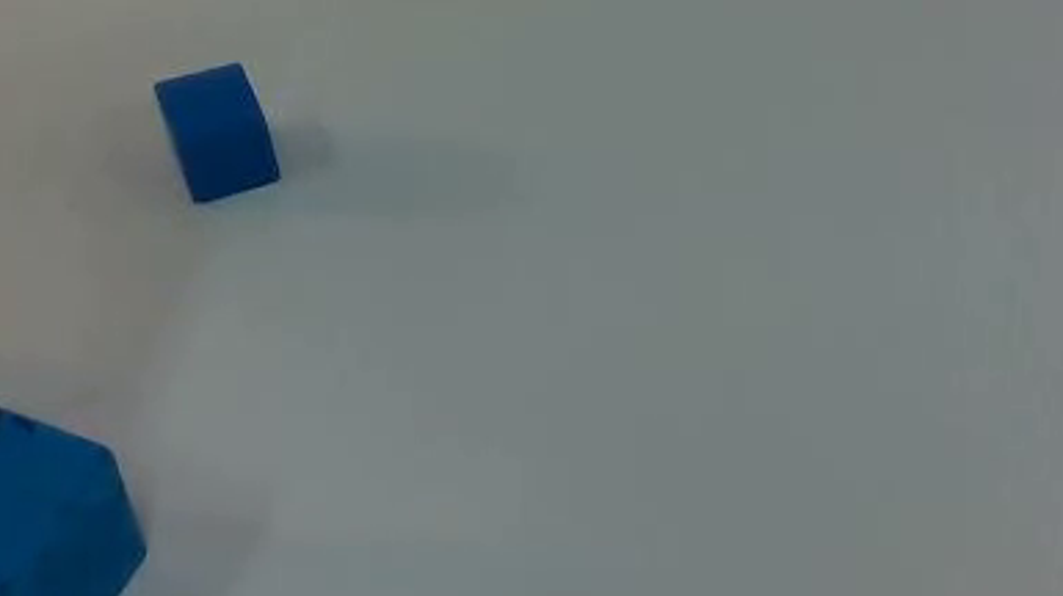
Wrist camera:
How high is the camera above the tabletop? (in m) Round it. 0.38
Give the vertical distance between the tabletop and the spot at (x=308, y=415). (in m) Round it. 0.00
